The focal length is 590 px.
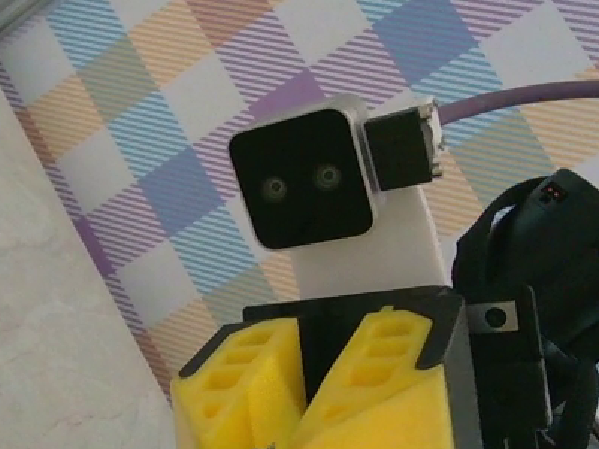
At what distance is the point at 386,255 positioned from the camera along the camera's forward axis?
0.623ft

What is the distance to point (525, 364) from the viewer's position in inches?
6.98

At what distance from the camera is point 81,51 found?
78.9 cm

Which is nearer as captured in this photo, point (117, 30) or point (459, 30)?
point (459, 30)

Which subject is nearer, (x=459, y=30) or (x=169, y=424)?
(x=169, y=424)

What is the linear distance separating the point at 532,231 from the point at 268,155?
0.381ft

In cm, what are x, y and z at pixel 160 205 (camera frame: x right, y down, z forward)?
(-18.4, -2.5, 76.6)

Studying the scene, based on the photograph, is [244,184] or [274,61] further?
[274,61]

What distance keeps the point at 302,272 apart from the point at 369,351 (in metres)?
0.061

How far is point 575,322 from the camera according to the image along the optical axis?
0.232 m

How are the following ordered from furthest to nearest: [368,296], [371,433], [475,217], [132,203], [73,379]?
[132,203]
[475,217]
[73,379]
[368,296]
[371,433]

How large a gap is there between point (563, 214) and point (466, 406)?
4.96 inches

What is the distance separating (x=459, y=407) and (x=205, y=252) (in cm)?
64.6

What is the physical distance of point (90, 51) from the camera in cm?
78.7

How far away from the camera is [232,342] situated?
0.536 feet

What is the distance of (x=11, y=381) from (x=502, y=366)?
408 mm

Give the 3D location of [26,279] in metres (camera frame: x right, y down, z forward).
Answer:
(-0.266, 0.053, 0.545)

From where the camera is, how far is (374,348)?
14.2cm

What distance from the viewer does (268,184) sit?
19.1 cm

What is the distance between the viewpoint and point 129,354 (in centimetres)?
65.0

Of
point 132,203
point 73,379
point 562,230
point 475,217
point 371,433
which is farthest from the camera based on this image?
point 132,203

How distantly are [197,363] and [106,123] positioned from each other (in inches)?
27.25

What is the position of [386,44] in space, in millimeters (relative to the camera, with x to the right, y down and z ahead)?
(102, -217, 735)
